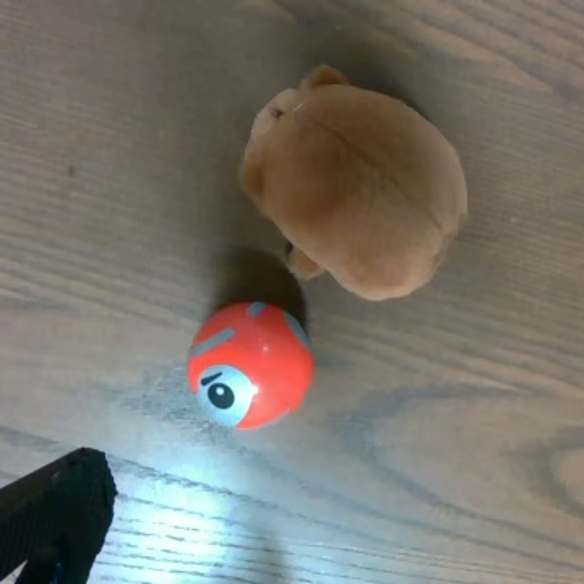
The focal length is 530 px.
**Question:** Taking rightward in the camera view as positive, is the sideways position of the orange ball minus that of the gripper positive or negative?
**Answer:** Negative.

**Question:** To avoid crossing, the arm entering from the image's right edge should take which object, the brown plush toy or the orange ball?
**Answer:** The brown plush toy.

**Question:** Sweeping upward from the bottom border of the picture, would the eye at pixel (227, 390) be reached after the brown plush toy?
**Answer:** No.

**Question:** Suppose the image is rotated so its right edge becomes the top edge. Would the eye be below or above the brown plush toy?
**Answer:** Below.

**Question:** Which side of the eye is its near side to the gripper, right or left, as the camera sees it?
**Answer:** Right.

